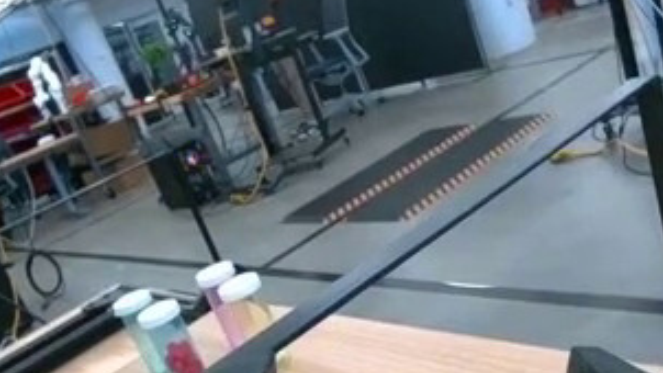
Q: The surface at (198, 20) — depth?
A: ~4.65 m
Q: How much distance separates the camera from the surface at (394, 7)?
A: ~4.92 m
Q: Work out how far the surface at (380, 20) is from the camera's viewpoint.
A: ~5.01 m
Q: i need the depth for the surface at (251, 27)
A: ~4.56 m
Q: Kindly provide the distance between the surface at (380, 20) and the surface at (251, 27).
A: ~0.96 m
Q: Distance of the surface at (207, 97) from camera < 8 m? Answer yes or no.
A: yes
